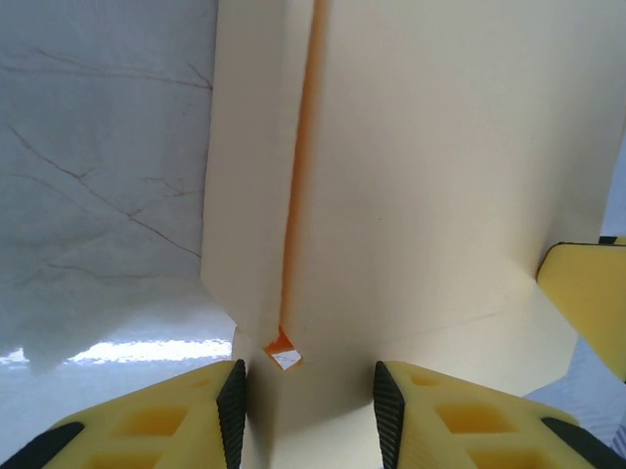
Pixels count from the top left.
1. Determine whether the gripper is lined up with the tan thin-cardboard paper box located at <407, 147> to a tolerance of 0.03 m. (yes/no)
no
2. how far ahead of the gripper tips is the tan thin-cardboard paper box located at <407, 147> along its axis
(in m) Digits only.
0.017
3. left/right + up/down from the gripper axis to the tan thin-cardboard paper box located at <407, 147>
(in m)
right by 0.021, up by 0.053
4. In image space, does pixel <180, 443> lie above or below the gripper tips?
below
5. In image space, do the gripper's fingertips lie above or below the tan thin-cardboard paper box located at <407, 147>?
below
